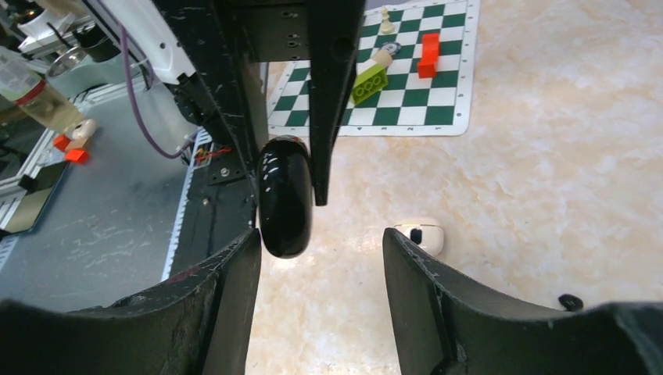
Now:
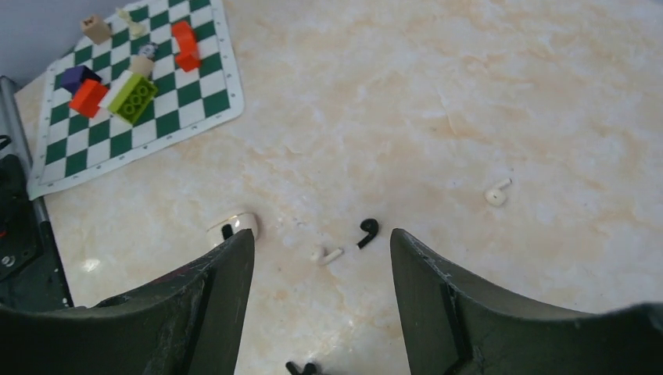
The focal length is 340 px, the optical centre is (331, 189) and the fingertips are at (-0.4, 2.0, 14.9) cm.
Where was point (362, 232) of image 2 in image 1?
[558, 304]
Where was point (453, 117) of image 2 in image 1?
out of view
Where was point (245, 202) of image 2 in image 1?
[437, 216]
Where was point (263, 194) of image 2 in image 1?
[457, 217]
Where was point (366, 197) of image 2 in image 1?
[575, 271]
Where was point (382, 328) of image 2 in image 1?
out of view
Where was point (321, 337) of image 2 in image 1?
out of view
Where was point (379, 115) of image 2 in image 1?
[623, 195]
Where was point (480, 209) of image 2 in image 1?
out of view
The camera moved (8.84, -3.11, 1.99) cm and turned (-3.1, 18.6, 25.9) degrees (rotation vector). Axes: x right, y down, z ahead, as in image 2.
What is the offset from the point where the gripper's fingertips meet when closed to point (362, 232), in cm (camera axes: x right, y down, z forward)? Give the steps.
In image 1: (558, 304)
Lens distortion: small
With the camera's turn undone = (558, 304) rotated by (3.1, -18.6, -25.9) degrees = (443, 198)
Parallax in x = 443 - 362 = 81 px
Pixels from centre = 443 - 331 = 112 px
Depth = (focal length × move right - pixels from centre × move ahead) / parallax = (340 × 8.84 - 112 × 1.99) / 81 = (3005.6 - 222.88) / 81 = 2782.72 / 81 = 34.4 cm
Right of the camera = (x - centre x) × depth / focal length = (362 - 331) × 34.4 / 340 = 3.1 cm
Down from the camera = (y - centre y) × depth / focal length = (232 - 189) × 34.4 / 340 = 4.4 cm
From the fingertips = (right, down, depth) - fingertips = (3.1, 4.4, 34.4) - (-0.4, 2.0, 14.9) = (3.5, 2.4, 19.5) cm
Between the fingers? no
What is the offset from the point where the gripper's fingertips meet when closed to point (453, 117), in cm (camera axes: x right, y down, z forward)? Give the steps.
In image 1: out of view, so can't triangulate
Estimated depth ≈ 35.8 cm
Right of the camera ≈ 13.0 cm
Down from the camera ≈ -7.7 cm
From the fingertips = (right, down, depth) - fingertips = (13.0, -7.7, 35.8) - (-0.4, 2.0, 14.9) = (13.4, -9.7, 20.9) cm
Between the fingers? no
